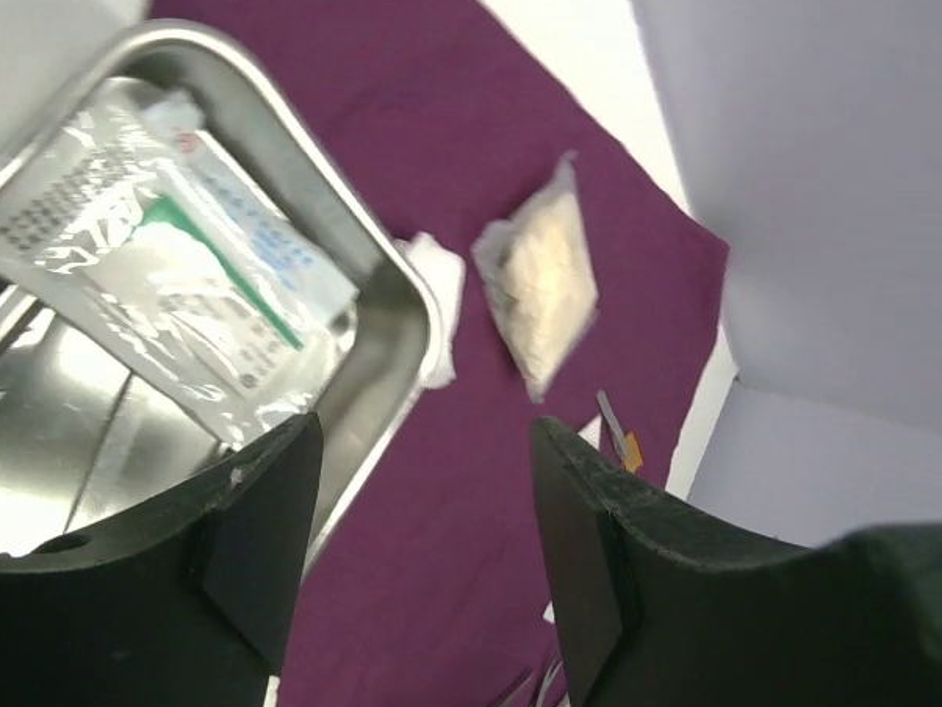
Input: How far should the hand move laterally to line up with the small shiny rectangular steel tray at [60, 440]? Use centimeters. No need to be exact.
Output: left 12 cm
Input: How much further along its pointing direction must the tool tip go to reach the level of the small shiny rectangular steel tray at [60, 440]? Use centimeters. No need to be exact.
Output: 2 cm
